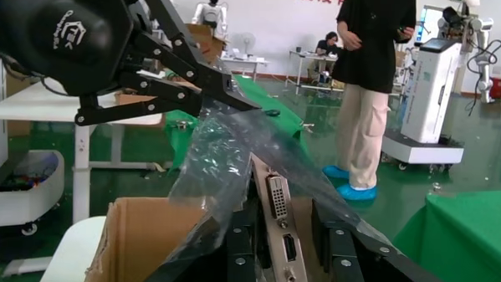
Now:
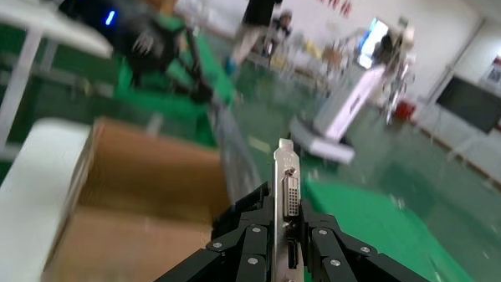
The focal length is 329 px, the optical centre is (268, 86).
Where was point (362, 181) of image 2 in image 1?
[485, 180]
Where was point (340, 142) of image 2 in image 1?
[441, 143]
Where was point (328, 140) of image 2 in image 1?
[426, 144]
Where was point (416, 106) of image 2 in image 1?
out of view
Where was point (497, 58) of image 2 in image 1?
out of view
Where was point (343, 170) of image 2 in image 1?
[455, 172]
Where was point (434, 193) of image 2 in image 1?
out of view
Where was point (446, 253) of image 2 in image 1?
out of view
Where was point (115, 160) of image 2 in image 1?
[157, 246]
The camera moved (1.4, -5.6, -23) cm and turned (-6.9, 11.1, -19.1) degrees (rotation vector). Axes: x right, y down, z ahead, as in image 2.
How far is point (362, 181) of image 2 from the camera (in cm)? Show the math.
Match in image 1: (485, 180)
Lens distortion: small
Without the rotation = (485, 180) rotated by (6.9, -11.1, 19.1) degrees = (368, 180)
Disparity in x = 368 - 362 = 6 px, too small to triangulate
Depth by eye ≈ 366.0 cm
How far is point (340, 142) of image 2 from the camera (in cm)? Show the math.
Match in image 1: (441, 143)
Lens distortion: small
Without the rotation = (441, 143) rotated by (6.9, -11.1, 19.1) degrees = (346, 139)
Disparity in x = 346 - 340 = 6 px, too small to triangulate
Depth by eye ≈ 354.8 cm
